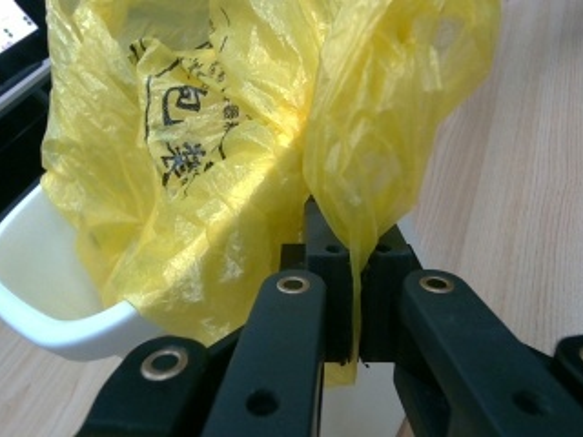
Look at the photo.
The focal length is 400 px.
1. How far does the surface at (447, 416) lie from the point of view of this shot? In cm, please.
Around 6.5 centimeters
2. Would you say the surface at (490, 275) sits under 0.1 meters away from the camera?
No
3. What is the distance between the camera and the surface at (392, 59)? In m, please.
Around 0.082 meters
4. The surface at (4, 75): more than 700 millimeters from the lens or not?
Yes
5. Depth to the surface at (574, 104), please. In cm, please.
Around 26.3 centimeters
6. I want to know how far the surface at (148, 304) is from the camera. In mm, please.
Around 105 millimeters
